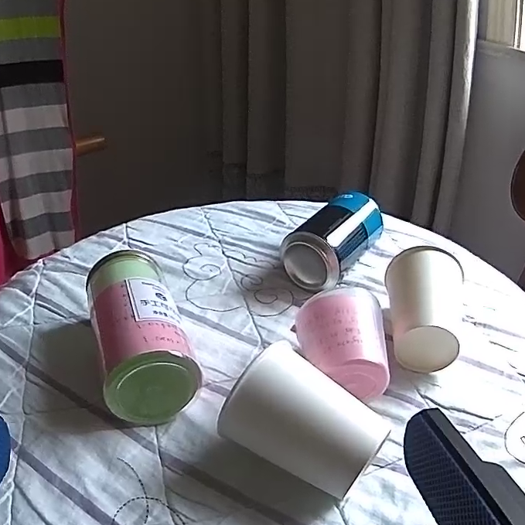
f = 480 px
Is the blue can at pixel 332,239 too wide to fit between the fingers when they open to 10 cm? No.
Is the white cup at pixel 422,277 found to the left or right of the pink cup at pixel 340,333 in this wrist-cam image? Right.
Does the green-lidded jar at pixel 151,375 appear to the left or to the right of the white cup at pixel 422,277 in the frame? Left.
